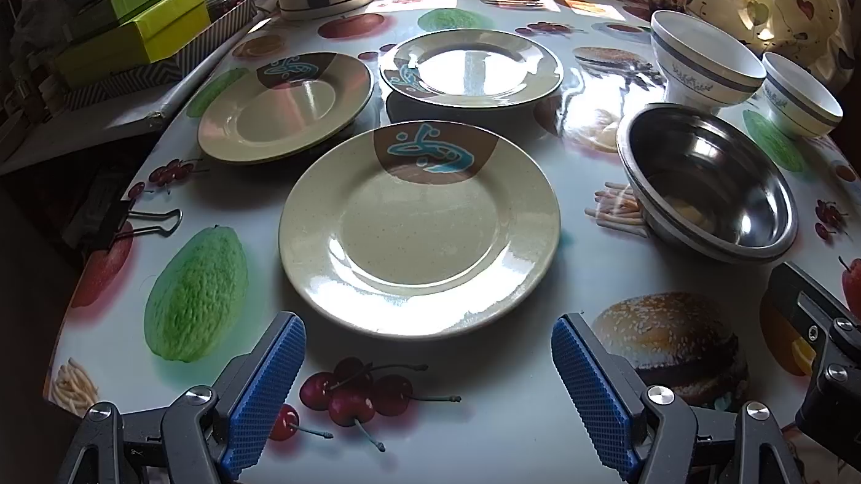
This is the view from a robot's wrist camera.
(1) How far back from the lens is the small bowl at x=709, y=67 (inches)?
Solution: 7.8 in
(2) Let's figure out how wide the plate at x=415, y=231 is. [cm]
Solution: 14.7 cm
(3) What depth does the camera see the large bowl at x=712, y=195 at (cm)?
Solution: 19.9 cm
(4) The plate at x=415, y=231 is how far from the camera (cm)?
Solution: 20.0 cm
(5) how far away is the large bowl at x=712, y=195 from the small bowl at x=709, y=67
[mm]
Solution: 94 mm
